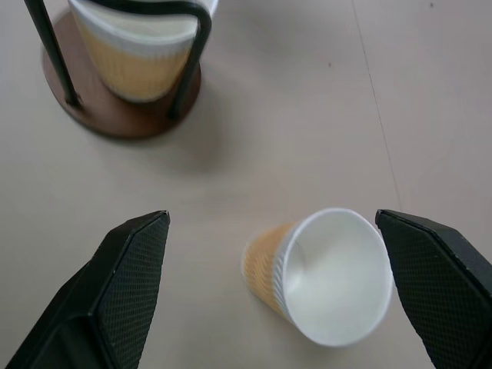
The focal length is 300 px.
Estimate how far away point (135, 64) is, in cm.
16.4
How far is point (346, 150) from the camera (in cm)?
28.5
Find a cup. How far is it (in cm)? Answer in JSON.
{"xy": [320, 269], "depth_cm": 21.4}
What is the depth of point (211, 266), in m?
0.219
